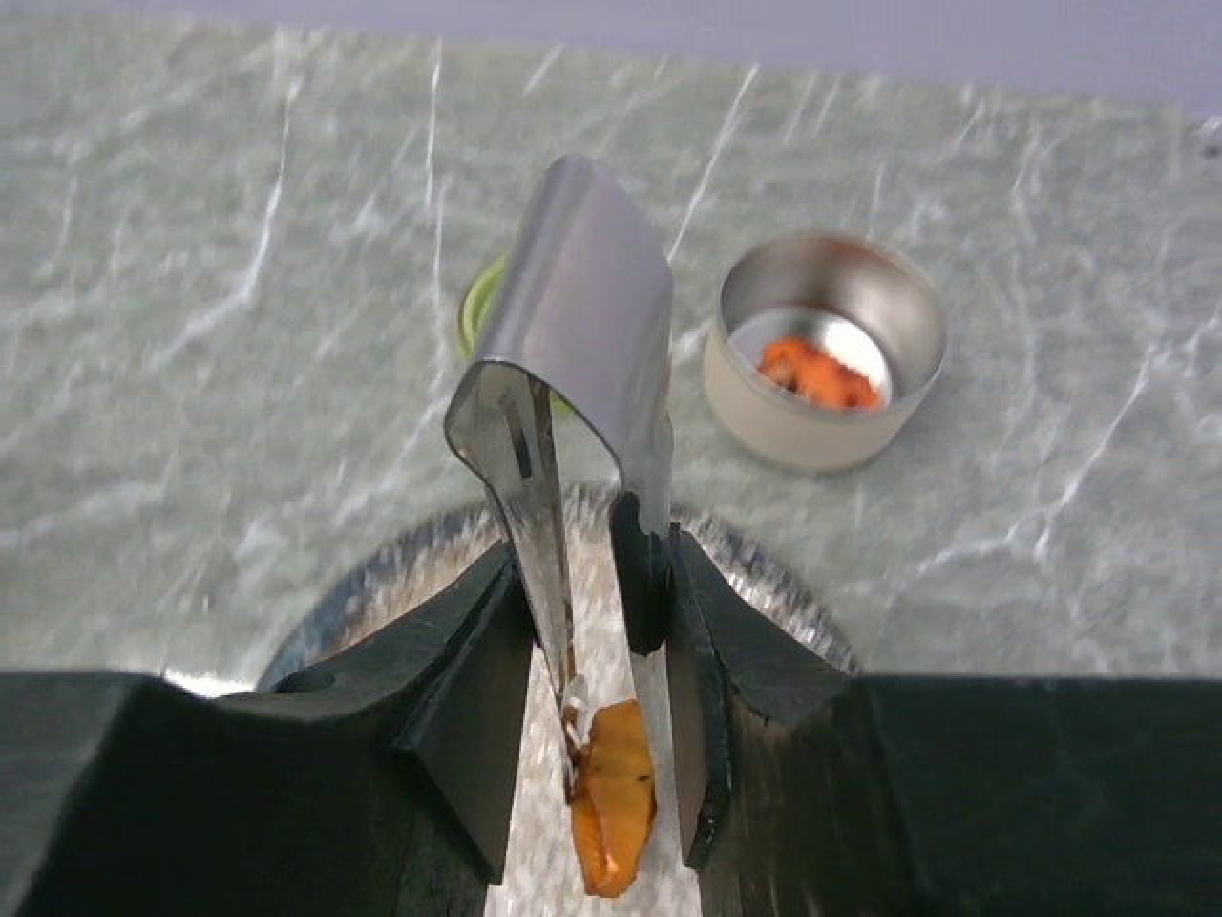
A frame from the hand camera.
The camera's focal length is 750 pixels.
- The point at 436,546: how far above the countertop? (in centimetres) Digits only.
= 1.6
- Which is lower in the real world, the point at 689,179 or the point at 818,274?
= point at 689,179
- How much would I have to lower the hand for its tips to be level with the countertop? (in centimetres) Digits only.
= 21.1
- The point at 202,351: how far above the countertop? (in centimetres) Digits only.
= 0.0
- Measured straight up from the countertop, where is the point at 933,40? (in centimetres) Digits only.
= 2.8
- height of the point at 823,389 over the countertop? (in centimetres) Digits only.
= 2.9
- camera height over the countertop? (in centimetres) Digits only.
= 35.1
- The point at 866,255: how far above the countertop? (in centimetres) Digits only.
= 5.9
